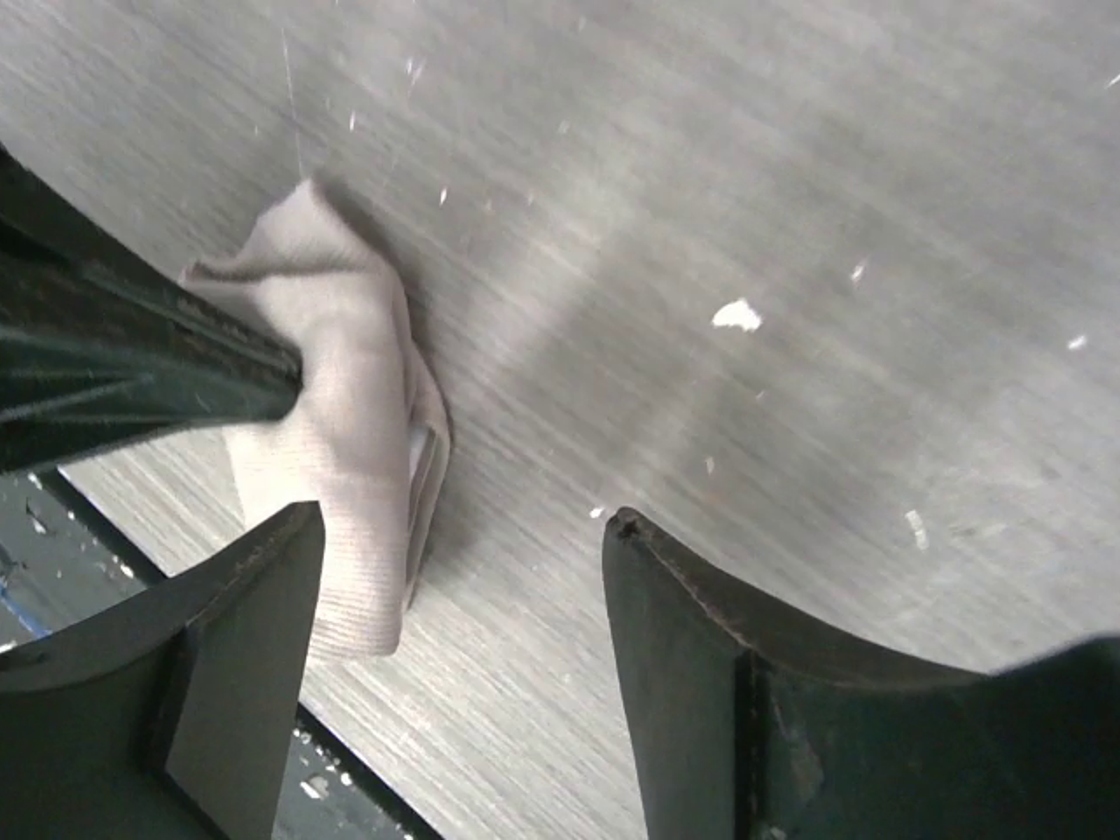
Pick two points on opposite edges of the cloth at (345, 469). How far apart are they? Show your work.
Actual span ≈ 12.3 cm
Edge pixels: (277, 205), (392, 651)
Span in the image = √((392 − 277)² + (651 − 205)²) = 461 px
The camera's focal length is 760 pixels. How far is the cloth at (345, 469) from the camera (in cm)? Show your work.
Depth = focal length × actual span ÷ span in the image = 760 × 12.3 ÷ 461 = 20.3 cm
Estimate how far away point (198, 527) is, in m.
0.266
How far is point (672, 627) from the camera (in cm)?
9.6
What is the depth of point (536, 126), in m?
0.190
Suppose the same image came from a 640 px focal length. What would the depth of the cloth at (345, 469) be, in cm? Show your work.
Depth = focal length × actual span ÷ span in the image = 640 × 12.3 ÷ 461 = 17.1 cm
